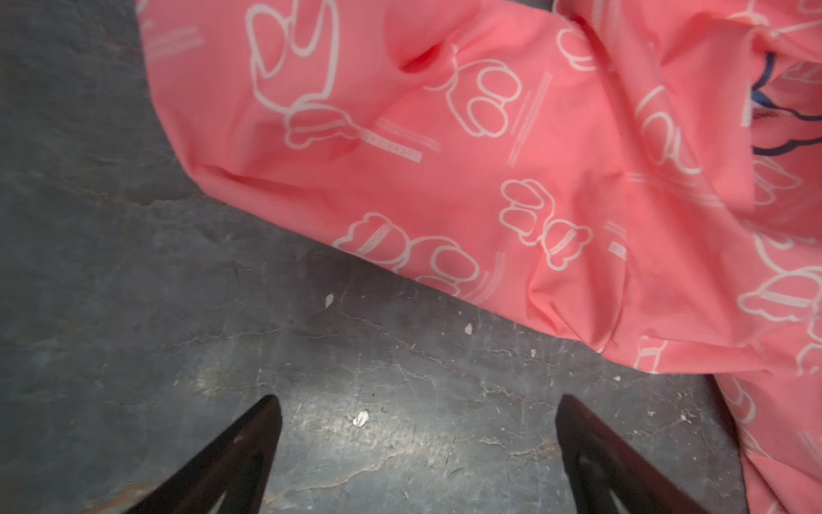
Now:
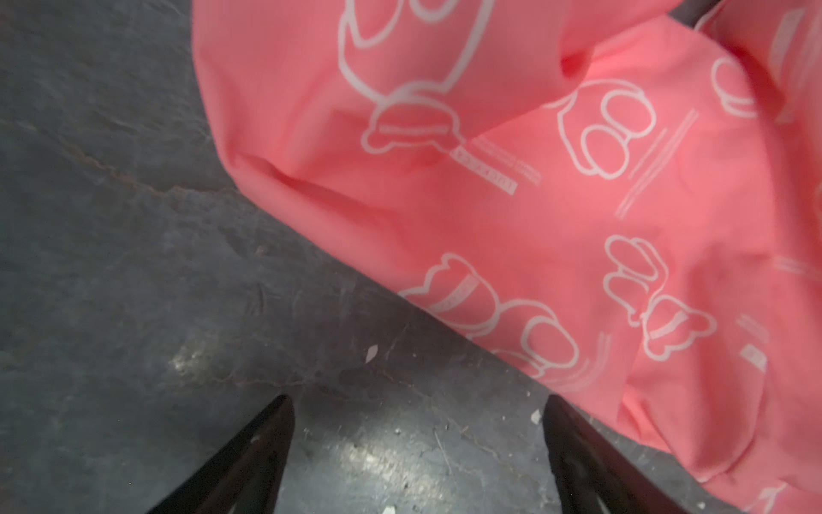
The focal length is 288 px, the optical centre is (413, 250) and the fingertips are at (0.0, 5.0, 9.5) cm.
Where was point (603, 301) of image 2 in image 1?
[499, 229]
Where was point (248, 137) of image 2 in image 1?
[203, 153]
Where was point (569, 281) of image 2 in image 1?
[473, 220]
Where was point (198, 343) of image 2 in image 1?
[194, 312]
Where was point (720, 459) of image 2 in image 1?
[606, 331]
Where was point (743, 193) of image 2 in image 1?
[597, 129]
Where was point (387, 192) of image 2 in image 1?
[316, 176]
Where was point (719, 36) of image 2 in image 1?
[566, 10]
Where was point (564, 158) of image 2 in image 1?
[457, 127]
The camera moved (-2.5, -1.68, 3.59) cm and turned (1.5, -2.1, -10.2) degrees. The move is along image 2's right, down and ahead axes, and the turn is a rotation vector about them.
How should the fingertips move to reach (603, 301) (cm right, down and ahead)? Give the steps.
Same point in image 1: (499, 229)
Lens distortion: small
Corrected for the turn = (499, 229) rotated by (-1.5, 2.1, 10.2) degrees = (512, 253)
Disparity in x = 512 - 603 = -91 px
Pixels from centre = 512 - 413 = 99 px
Depth = (focal length * move right - pixels from centre * move ahead) / disparity = (288 * (-2.5) - 99 * 3.59) / (-91) = (-720 - 355.41) / (-91) = -1075.41 / (-91) = 11.8 cm
Right of the camera = (x - centre x) * depth / focal length = (603 - 413) * 11.8 / 288 = 7.8 cm
Down from the camera = (y - centre y) * depth / focal length = (301 - 250) * 11.8 / 288 = 2.1 cm
From the fingertips = (right, down, depth) - fingertips = (7.8, 2.1, 11.8) - (0.0, 5.0, 9.5) = (7.8, -2.9, 2.3) cm
Between the fingers? no
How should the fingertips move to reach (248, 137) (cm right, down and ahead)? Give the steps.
Same point in image 1: (203, 153)
Lens distortion: small
Corrected for the turn = (203, 153) rotated by (-1.5, 2.1, 10.2) degrees = (240, 130)
Disparity in x = 240 - 248 = -8 px, too small to triangulate
Estimated depth: about 7.9 cm
Right of the camera: about -4.6 cm
Down from the camera: about -2.9 cm
From the fingertips = (right, down, depth) - fingertips = (-4.6, -2.9, 7.9) - (0.0, 5.0, 9.5) = (-4.6, -7.9, -1.6) cm
Between the fingers? no
